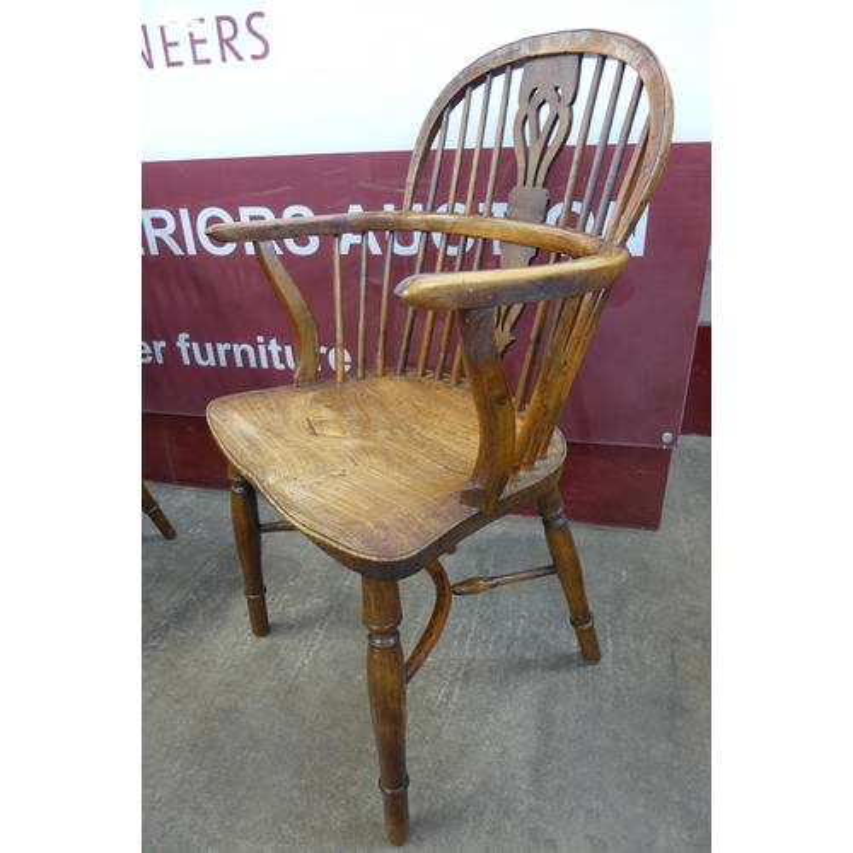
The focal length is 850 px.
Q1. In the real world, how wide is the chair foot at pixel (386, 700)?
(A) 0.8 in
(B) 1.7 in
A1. (B)

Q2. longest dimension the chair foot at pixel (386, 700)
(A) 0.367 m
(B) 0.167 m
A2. (A)

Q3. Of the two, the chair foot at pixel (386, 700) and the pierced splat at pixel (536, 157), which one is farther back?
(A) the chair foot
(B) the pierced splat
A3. (B)

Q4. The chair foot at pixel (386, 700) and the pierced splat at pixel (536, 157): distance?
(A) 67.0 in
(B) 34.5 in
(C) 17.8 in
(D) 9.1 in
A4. (B)

